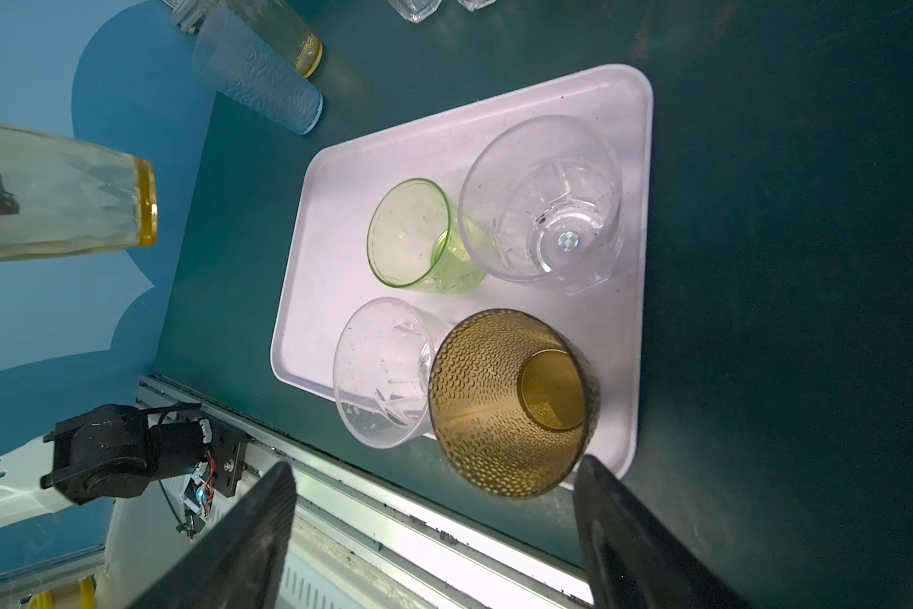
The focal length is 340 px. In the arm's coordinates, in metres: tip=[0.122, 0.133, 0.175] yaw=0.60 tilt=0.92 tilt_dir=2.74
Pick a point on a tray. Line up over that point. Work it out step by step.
Tray: at (432, 147)
Going straight down, the gripper lands at: (566, 421)
Error right in the picture ~ -0.105 m
Error up in the picture ~ 0.235 m
Picture right, in the arm's axes = (cos(yaw), sin(yaw)) = (cos(0.60), sin(0.60)) = (0.825, 0.565)
Picture up, in the arm's axes = (-sin(yaw), cos(yaw)) = (-0.565, 0.825)
Move = error right * picture right + error up * picture up = -0.105 * (0.825, 0.565) + 0.235 * (-0.565, 0.825) = (-0.219, 0.135) m
Target = tip + move = (0.122, 0.133) + (-0.219, 0.135) = (-0.097, 0.268) m
Length of the move = sqrt((-0.219)**2 + 0.135**2) = 0.257 m
Lined up before moving (within 0.02 m)? 0.257 >= 0.02, so no
